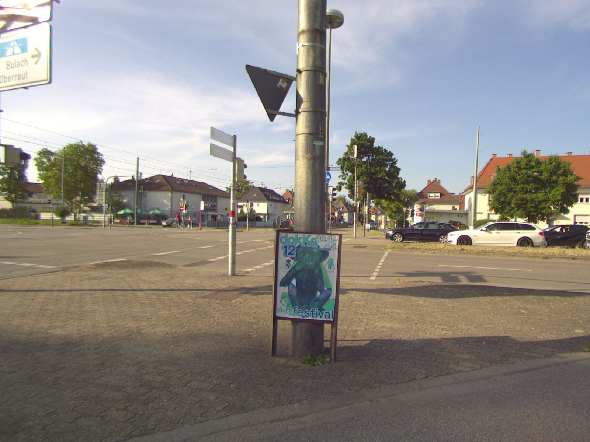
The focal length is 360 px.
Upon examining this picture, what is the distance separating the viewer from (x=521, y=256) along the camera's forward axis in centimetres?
1417

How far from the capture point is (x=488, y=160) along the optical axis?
2168 inches

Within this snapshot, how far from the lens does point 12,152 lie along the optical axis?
6823 mm

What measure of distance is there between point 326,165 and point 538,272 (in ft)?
38.8

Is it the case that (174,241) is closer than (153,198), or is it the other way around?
(174,241)

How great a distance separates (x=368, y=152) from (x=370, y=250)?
130 ft

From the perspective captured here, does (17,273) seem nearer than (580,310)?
No

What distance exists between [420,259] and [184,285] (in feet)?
27.4

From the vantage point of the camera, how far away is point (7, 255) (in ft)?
37.5

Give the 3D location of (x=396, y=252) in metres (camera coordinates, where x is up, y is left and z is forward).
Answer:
(-1.26, -4.15, 14.71)

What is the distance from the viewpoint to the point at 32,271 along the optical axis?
8.74m

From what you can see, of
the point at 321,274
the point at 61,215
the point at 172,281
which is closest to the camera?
the point at 321,274

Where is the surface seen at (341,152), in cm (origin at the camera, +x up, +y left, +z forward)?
(1013, -716, 5546)

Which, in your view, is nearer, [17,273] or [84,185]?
[17,273]

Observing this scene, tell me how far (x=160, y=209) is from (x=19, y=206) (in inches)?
1113

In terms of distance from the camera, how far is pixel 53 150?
222ft

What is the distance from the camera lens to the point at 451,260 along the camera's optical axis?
40.7 ft

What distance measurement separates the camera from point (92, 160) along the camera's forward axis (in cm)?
6979

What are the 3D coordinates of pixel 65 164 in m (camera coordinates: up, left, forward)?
(9.71, 40.62, 66.31)

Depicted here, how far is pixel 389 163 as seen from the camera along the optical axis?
52.6 meters

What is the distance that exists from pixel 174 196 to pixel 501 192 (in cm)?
5738

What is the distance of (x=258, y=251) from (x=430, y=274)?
274 inches

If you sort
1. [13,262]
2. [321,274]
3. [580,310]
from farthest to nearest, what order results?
[13,262] → [580,310] → [321,274]
